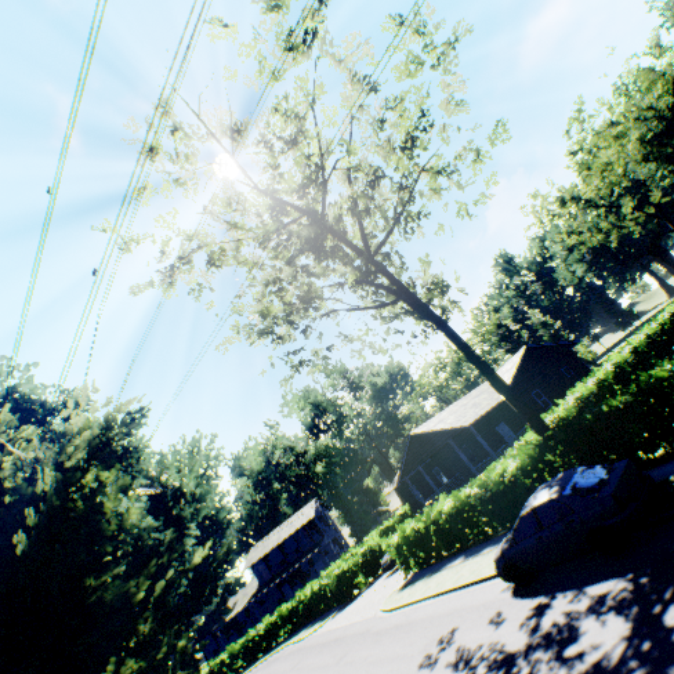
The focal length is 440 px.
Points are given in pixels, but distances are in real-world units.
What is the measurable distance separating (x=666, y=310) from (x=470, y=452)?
19593 mm

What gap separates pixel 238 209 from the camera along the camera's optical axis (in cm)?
1956

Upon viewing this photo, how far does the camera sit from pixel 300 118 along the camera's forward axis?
54.0 feet

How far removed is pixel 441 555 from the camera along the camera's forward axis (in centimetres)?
2269

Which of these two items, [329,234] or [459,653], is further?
[329,234]

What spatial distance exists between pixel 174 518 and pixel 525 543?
98.9 ft

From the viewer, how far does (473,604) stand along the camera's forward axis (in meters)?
13.4

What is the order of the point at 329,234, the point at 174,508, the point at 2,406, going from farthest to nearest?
the point at 174,508, the point at 2,406, the point at 329,234

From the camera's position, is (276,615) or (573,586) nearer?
(573,586)

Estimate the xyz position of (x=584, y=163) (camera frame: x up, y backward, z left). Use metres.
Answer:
(23.08, -57.67, -33.00)

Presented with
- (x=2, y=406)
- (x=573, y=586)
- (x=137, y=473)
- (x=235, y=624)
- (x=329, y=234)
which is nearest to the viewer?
(x=573, y=586)

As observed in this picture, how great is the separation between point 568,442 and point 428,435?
61.3ft

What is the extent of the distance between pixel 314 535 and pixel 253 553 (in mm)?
9465

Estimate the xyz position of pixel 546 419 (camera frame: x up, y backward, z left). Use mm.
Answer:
(-4040, -21739, -10403)

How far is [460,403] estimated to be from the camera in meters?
35.6

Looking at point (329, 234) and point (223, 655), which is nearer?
point (329, 234)

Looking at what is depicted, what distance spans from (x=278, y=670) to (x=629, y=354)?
28.9 m

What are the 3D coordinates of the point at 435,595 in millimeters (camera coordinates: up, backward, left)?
(-9982, -17143, -3848)

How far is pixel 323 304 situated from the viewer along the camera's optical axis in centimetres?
2675

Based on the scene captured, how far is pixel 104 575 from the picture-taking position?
3547 mm

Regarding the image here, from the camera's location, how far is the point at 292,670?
2431 cm

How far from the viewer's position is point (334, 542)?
60.0m

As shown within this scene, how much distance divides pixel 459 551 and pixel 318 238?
54.5 feet
